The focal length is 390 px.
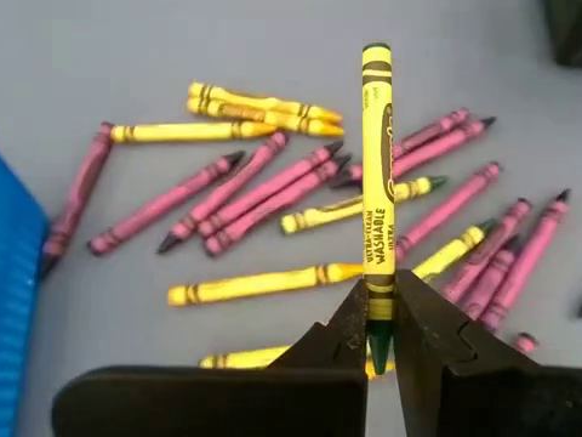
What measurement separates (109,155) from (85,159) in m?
0.012

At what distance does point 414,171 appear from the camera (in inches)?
8.25

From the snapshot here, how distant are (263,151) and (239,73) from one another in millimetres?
67

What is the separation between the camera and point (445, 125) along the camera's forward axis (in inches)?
8.41

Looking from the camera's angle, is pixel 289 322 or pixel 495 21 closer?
pixel 289 322

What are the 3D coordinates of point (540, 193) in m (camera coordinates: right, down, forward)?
(0.133, -0.013, 0.197)

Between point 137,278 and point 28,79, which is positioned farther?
point 28,79

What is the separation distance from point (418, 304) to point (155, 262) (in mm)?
153

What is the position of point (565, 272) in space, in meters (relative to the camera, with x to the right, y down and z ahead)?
(0.133, 0.026, 0.177)

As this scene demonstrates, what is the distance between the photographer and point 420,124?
0.223 metres

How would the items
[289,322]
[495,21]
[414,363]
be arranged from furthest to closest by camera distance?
1. [495,21]
2. [289,322]
3. [414,363]

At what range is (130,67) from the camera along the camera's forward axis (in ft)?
0.860

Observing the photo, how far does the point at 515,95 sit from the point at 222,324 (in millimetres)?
213

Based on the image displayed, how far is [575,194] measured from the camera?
0.195m

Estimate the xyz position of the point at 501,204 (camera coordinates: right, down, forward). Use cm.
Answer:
(11.0, -0.7, 19.6)

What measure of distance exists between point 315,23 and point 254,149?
10.9 cm

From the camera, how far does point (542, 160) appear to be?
0.205 meters

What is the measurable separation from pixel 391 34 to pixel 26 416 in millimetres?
285

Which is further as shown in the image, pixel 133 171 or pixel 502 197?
pixel 133 171

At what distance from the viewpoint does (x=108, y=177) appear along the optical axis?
0.741 ft

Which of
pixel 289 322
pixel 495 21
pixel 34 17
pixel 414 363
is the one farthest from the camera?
pixel 34 17

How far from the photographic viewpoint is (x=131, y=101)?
0.249 m

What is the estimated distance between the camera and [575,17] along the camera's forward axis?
7.91 inches
